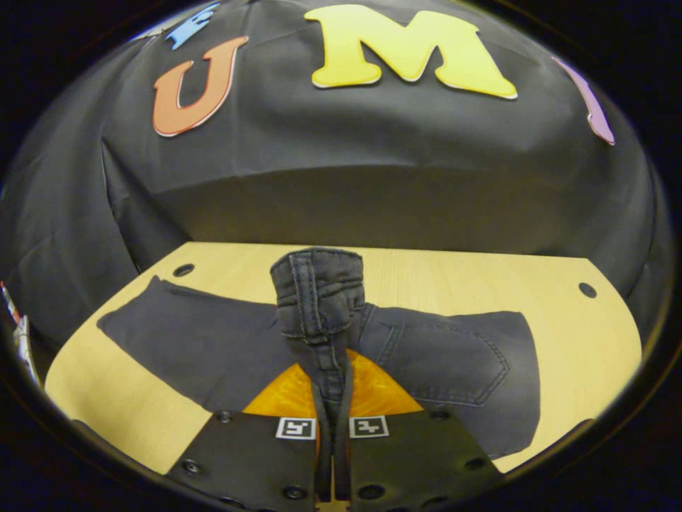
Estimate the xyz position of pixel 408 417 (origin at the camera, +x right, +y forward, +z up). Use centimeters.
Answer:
(2.6, 6.2, -6.8)

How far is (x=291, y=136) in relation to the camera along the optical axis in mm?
315

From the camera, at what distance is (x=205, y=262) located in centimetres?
42.0

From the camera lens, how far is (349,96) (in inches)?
10.42

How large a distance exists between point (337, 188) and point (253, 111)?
0.22 meters

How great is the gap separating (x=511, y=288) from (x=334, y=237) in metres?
0.35

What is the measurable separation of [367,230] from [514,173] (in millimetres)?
300

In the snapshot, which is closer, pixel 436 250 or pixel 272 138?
pixel 272 138

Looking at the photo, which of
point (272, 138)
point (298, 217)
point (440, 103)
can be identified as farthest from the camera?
point (298, 217)

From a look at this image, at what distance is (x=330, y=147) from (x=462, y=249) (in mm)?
327

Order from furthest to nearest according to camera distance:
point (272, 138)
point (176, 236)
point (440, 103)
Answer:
point (176, 236)
point (272, 138)
point (440, 103)

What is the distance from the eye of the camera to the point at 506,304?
275 mm

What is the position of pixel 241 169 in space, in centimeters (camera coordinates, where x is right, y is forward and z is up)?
(-17.4, 35.3, 17.6)

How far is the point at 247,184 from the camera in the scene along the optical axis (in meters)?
0.37

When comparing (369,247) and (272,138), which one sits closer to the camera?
(272,138)

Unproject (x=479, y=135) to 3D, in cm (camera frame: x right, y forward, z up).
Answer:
(21.5, 25.7, 21.0)

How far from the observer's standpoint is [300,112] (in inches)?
11.41

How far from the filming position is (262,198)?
0.39 metres

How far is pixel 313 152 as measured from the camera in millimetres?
324

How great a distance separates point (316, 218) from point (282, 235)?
9.3 cm

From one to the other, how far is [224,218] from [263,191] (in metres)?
0.14

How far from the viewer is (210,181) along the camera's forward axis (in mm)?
373

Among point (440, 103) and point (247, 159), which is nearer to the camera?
point (440, 103)
